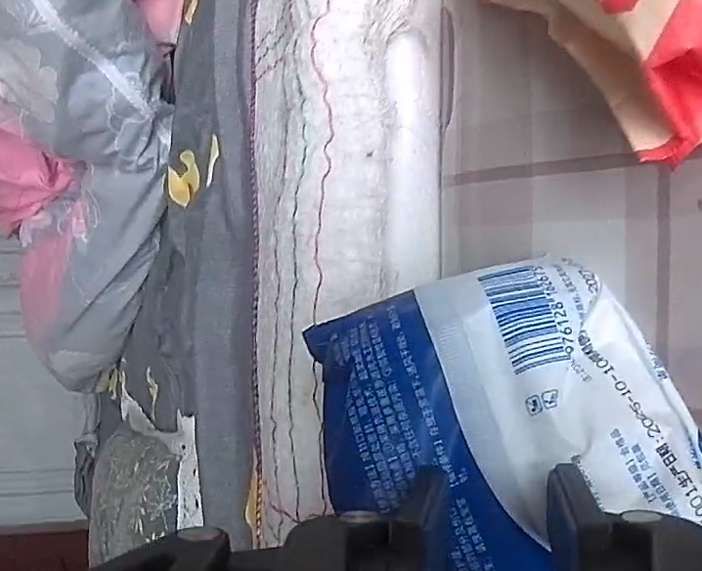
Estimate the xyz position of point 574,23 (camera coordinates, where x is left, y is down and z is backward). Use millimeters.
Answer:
(-56, -69, -177)

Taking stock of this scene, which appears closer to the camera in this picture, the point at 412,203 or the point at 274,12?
the point at 412,203

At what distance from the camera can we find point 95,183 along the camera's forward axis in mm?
811

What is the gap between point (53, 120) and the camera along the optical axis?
0.694 m

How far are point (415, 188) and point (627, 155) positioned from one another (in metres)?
0.098

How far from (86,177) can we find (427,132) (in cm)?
66.1

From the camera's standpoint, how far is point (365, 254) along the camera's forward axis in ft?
0.899

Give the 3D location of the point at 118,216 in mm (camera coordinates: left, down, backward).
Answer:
(268, -79, -807)

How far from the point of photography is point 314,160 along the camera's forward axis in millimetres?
281

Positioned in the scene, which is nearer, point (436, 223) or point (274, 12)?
point (436, 223)

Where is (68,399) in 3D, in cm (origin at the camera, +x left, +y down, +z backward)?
(104.0, 39.5, -250.8)

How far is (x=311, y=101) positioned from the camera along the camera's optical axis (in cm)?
28.4

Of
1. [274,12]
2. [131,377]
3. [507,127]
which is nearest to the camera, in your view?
[507,127]

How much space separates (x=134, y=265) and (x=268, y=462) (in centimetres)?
59.2

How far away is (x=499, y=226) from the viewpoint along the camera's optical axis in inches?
9.79

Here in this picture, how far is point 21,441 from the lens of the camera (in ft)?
7.939

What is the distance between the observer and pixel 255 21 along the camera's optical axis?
428 millimetres

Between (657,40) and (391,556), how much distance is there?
108 mm

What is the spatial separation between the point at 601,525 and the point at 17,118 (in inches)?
30.50

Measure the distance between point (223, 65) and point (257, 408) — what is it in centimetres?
22.2

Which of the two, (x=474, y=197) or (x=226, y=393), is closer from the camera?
(x=474, y=197)

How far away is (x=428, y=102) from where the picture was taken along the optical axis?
0.928ft

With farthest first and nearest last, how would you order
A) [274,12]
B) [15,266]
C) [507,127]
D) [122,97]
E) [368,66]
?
[15,266] → [122,97] → [274,12] → [368,66] → [507,127]
